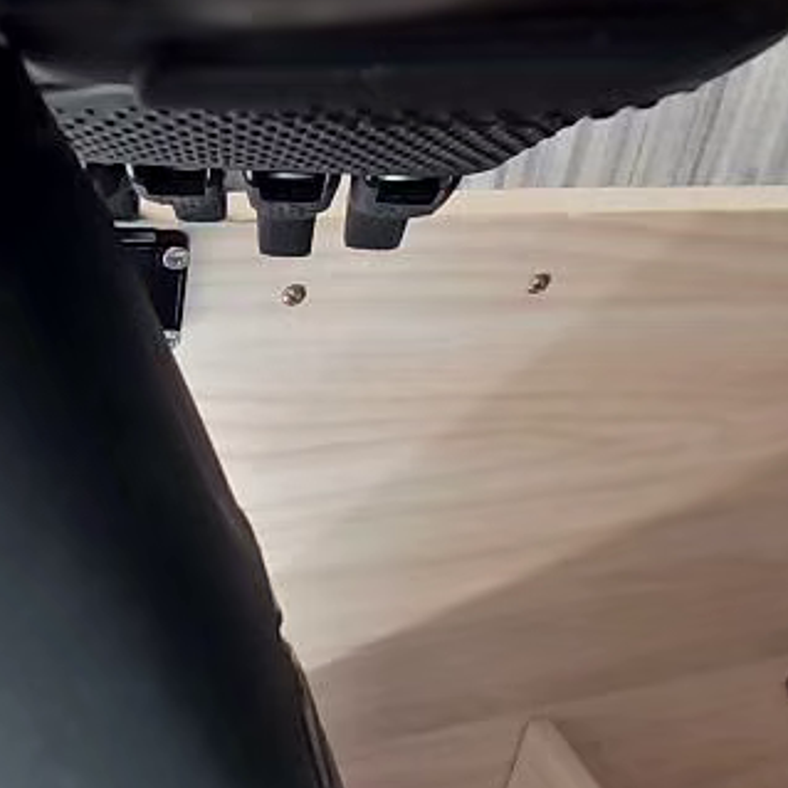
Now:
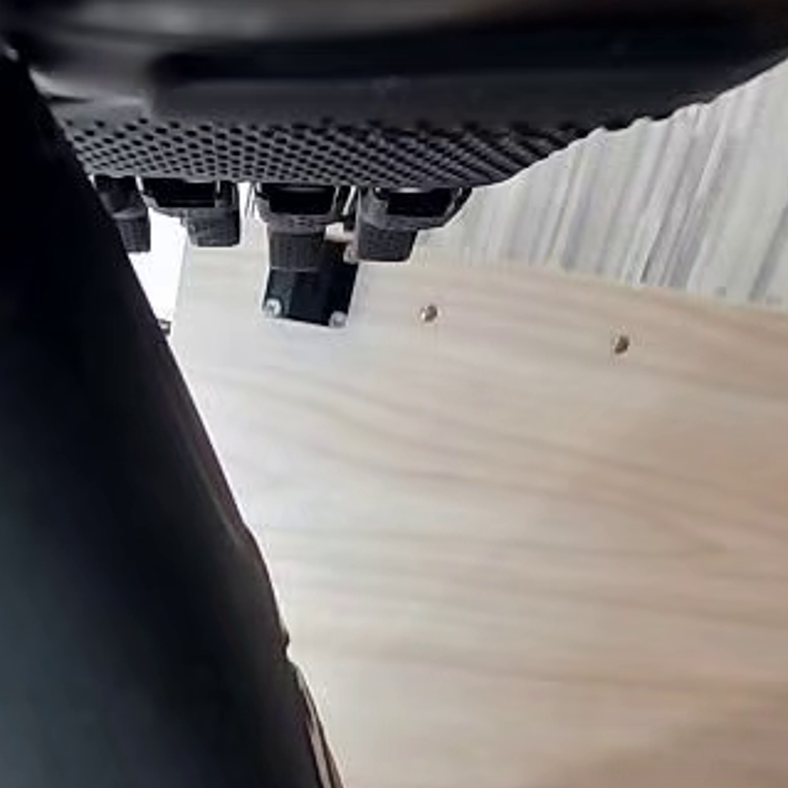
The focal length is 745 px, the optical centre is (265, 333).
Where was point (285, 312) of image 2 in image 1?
hidden
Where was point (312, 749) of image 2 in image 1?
on the gripper
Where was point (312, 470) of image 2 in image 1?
hidden
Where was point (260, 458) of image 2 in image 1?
hidden
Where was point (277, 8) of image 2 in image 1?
on the gripper
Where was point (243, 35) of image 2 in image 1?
on the gripper
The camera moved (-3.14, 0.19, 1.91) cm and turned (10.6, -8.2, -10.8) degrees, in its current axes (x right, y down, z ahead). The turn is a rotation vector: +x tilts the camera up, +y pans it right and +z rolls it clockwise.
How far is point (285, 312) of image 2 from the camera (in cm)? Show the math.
Match in image 1: hidden, so can't triangulate
Depth by eye ≈ 34.9 cm
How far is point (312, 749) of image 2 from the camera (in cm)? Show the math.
Match in image 1: it moves with the camera, so can't triangulate
Depth by eye ≈ 8.3 cm
